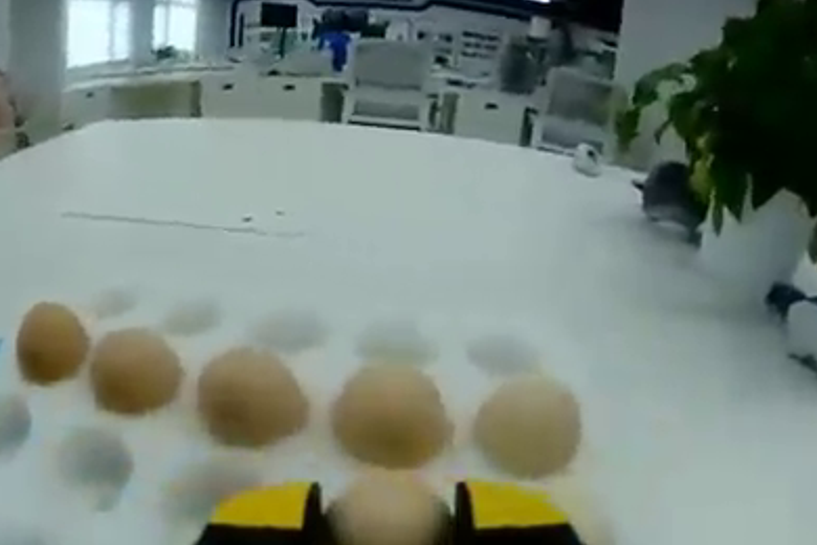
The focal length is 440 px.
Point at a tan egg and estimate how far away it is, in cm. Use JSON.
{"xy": [390, 420], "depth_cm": 14.5}
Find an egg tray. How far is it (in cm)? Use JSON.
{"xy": [51, 495], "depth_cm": 10.5}
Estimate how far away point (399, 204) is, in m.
0.469
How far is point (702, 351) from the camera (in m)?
0.267
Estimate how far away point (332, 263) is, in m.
0.334
